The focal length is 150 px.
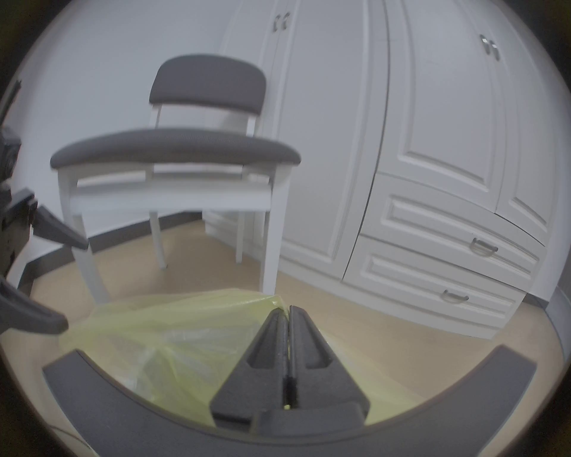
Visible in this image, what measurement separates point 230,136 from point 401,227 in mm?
457

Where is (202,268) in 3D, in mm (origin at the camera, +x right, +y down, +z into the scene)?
(-342, 160, 579)

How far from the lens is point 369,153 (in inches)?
14.38

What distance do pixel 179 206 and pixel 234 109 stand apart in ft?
1.456

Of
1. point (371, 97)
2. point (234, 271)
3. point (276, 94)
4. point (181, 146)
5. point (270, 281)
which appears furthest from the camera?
point (234, 271)

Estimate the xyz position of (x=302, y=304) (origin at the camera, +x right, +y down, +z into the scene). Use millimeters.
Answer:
(56, 255, 490)

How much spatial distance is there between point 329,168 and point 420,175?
25.7 centimetres

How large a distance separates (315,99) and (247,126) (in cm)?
24.1

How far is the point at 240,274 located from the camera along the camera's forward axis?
0.584 m

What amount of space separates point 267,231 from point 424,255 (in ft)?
1.493

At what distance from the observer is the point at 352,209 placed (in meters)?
0.432

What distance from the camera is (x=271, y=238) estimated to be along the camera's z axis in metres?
0.243

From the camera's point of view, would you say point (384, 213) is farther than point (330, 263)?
No

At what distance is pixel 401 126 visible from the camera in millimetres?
300

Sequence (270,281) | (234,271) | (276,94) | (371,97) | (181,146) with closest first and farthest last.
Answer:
(181,146) → (270,281) → (371,97) → (276,94) → (234,271)

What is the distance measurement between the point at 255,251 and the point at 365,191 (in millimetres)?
505

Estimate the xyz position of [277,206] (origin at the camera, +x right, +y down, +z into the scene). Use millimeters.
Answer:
(-11, -34, 226)

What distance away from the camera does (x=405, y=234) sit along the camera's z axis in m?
0.369

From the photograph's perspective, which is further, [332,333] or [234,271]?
[234,271]

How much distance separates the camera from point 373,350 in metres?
0.331

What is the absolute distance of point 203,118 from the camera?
653mm

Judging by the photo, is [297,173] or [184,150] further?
[297,173]

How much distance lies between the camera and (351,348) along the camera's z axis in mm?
344
